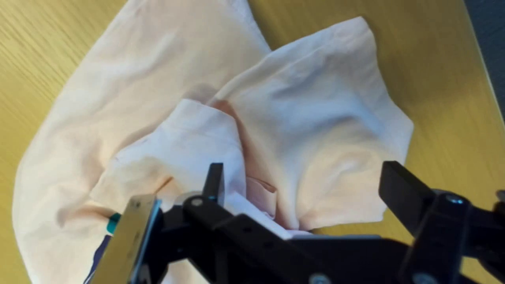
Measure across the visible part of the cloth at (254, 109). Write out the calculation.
Actual size ~ 27.1 cm
Edge pixels: (22, 158), (383, 83)
Apparent size = sqrt((383 - 22)**2 + (158 - 83)**2) = 369 px
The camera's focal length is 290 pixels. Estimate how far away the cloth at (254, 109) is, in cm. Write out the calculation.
Distance = focal length * actual size / apparent size = 290 * 27.1 / 369 = 21.3 cm
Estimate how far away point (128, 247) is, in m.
0.089
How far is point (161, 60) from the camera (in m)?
0.199
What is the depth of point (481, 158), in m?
0.233
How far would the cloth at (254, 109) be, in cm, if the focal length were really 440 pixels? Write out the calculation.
Distance = focal length * actual size / apparent size = 440 * 27.1 / 369 = 32.3 cm
